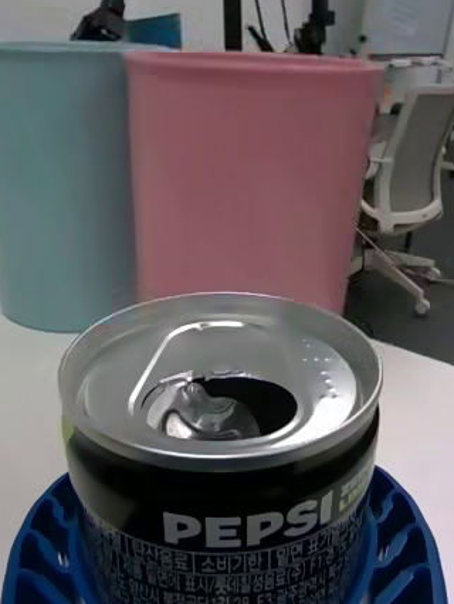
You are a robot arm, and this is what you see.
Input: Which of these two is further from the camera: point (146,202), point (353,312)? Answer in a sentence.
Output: I think point (353,312).
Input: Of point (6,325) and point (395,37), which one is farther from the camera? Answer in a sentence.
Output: Point (395,37) is deeper.
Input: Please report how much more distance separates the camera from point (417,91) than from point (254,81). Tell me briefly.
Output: 1.74 meters more distance.
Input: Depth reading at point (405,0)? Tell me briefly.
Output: Looks like 3.43 meters.
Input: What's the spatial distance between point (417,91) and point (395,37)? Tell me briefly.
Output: ~1.74 meters
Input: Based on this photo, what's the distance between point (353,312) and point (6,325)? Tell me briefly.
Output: About 2.05 meters apart.
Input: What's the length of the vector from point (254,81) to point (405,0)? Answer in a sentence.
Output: That's roughly 3.78 meters.
